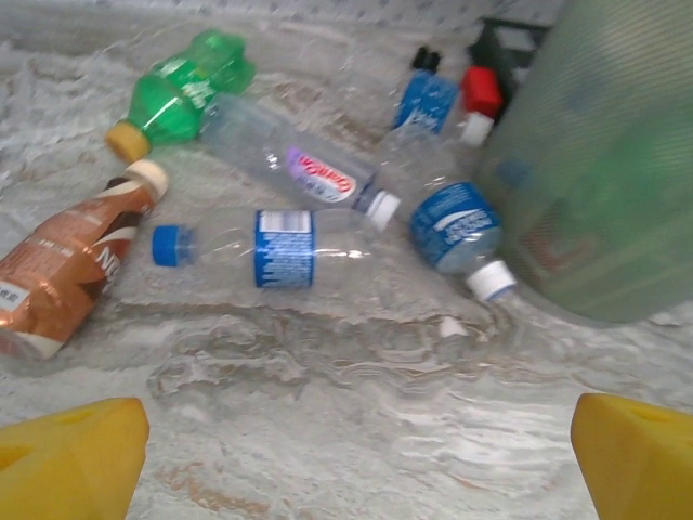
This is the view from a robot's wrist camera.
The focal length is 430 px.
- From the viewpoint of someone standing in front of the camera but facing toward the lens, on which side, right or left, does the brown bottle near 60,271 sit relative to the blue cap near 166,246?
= right
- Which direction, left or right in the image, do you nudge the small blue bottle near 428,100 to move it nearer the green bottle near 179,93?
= left
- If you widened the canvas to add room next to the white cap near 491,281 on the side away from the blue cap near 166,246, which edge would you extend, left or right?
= right
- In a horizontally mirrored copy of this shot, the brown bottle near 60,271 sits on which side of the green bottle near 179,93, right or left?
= right
